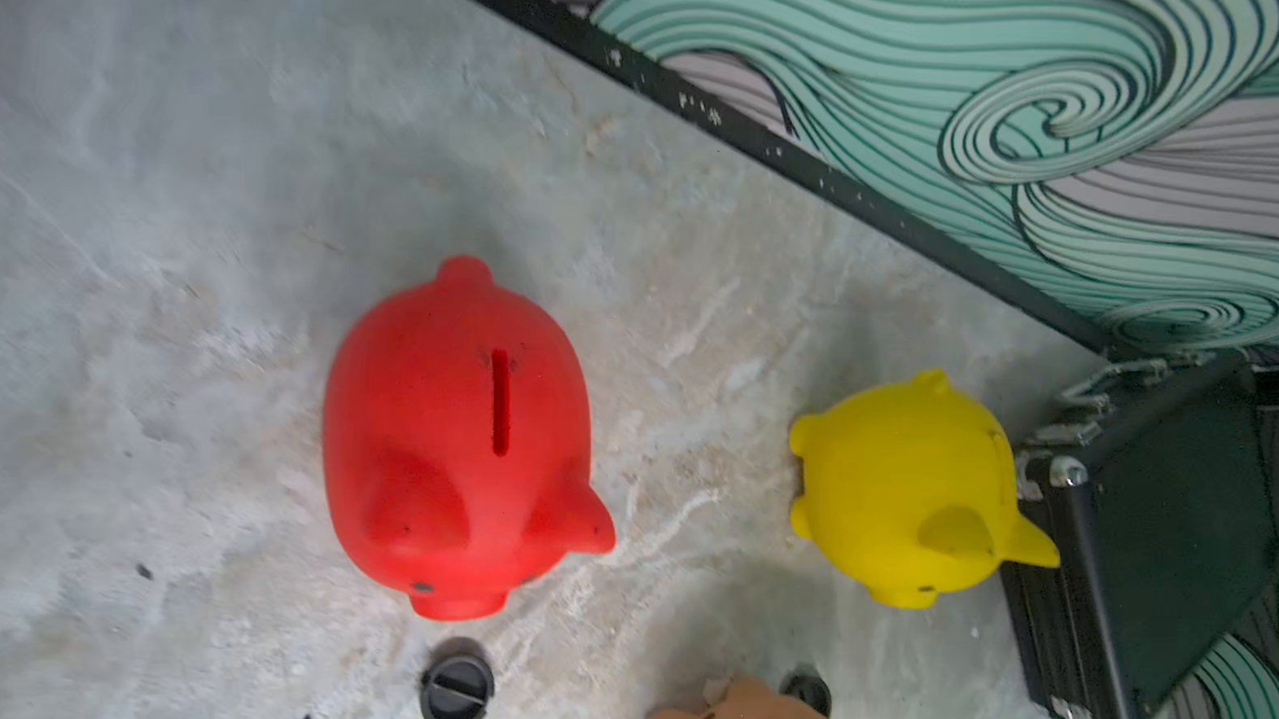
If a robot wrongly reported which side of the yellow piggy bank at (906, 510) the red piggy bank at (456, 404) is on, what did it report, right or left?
Right.

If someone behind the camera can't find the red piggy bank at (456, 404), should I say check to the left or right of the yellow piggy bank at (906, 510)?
Left.

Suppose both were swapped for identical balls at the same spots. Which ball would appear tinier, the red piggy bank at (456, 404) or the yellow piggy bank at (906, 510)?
The yellow piggy bank.

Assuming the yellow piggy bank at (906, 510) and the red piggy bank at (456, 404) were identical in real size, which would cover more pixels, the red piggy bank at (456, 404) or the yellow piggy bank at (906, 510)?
The red piggy bank.

